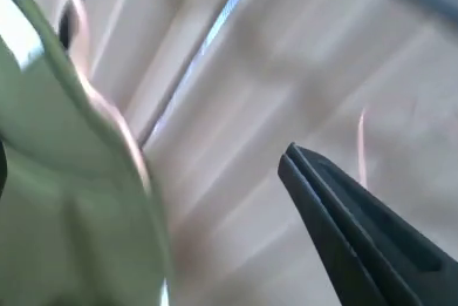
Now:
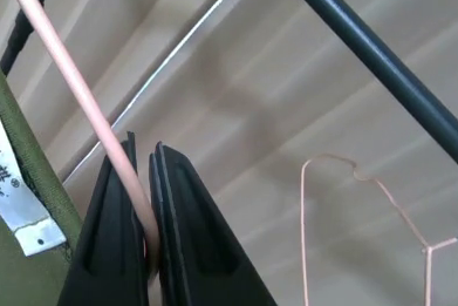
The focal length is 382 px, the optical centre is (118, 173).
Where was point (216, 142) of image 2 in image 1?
[268, 114]
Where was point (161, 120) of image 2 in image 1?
[209, 102]
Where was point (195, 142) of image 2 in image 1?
[246, 118]
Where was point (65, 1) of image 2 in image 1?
[102, 5]
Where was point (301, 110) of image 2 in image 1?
[352, 65]
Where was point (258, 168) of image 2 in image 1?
[315, 133]
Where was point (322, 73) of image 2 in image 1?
[368, 22]
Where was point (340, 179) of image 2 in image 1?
[407, 130]
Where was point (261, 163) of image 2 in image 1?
[318, 127]
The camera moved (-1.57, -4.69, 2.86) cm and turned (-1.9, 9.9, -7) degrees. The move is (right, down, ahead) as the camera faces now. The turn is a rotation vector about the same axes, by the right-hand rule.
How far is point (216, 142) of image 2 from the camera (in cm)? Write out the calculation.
In image 1: (268, 114)
Lens distortion: small
Without the rotation = (268, 114) rotated by (1.9, -9.9, 7) degrees = (203, 118)
Parallax in y = 118 - 142 = -24 px
Pixels from centre = 118 - 173 = -55 px
Depth = (focal length * move down - pixels from centre * move ahead) / parallax = (382 * (-4.69) - (-55) * 2.86) / (-24) = (-1791.58 - (-157.3)) / (-24) = -1634.28 / (-24) = 68.1 cm
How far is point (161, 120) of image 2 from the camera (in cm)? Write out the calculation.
In image 1: (209, 102)
Lens distortion: small
Without the rotation = (209, 102) rotated by (1.9, -9.9, 7) degrees = (150, 98)
Parallax in y = 98 - 120 = -22 px
Pixels from centre = 98 - 173 = -75 px
Depth = (focal length * move down - pixels from centre * move ahead) / parallax = (382 * (-4.69) - (-75) * 2.86) / (-22) = (-1791.58 - (-214.5)) / (-22) = -1577.08 / (-22) = 71.7 cm
